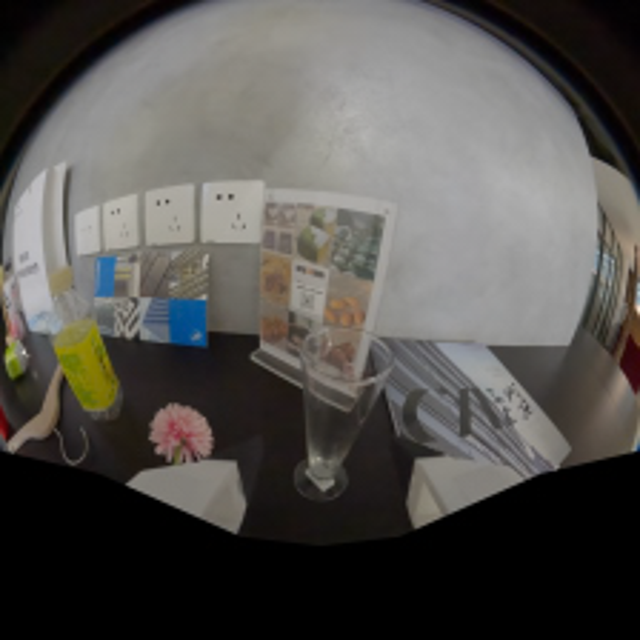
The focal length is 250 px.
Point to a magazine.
(472, 404)
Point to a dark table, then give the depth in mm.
(230, 392), 268 millimetres
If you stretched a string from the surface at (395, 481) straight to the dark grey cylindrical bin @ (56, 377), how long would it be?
This photo doesn't show any dark grey cylindrical bin.
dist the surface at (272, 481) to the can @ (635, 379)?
I don't see any can in this image.
